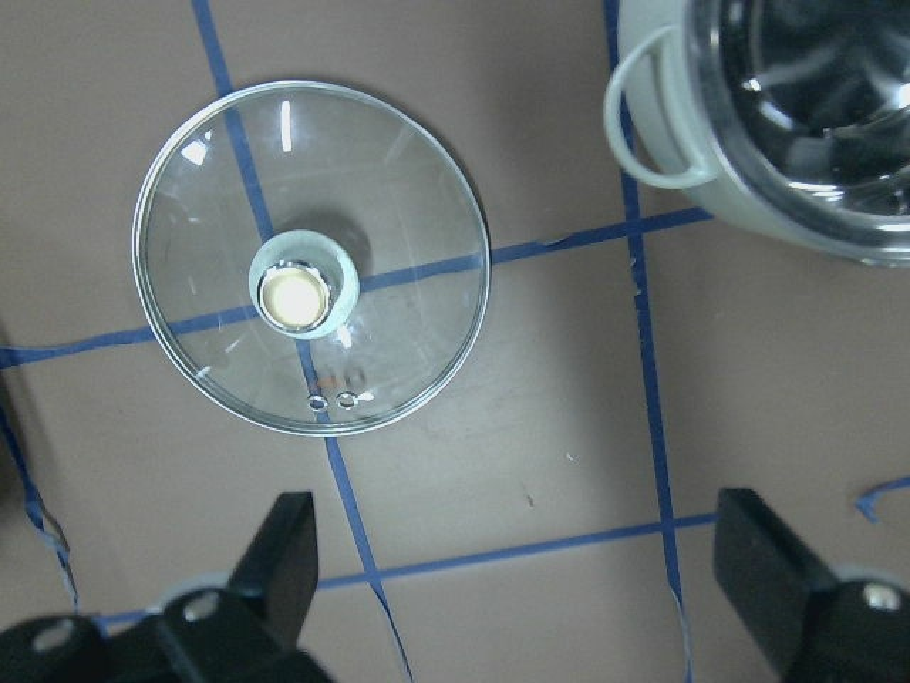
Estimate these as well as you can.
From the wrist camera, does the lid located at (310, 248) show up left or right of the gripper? left
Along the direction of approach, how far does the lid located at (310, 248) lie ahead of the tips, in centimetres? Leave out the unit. 25.0
